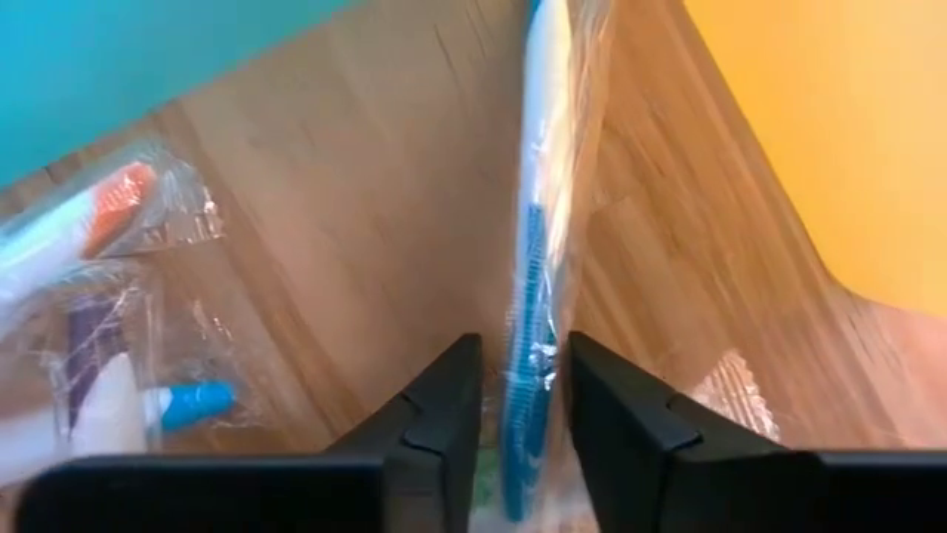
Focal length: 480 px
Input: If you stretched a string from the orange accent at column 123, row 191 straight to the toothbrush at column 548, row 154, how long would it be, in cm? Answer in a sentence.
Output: The segment joining the orange accent at column 123, row 191 and the toothbrush at column 548, row 154 has a length of 8.5 cm.
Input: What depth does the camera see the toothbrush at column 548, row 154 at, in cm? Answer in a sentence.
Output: The camera is separated from the toothbrush at column 548, row 154 by 9.1 cm.
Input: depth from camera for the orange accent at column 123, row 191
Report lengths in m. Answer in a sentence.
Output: From the viewpoint of this photo, the orange accent at column 123, row 191 is 0.096 m away.
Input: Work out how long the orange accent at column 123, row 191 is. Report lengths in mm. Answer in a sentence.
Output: The physical length of the orange accent at column 123, row 191 comes to roughly 20 mm.
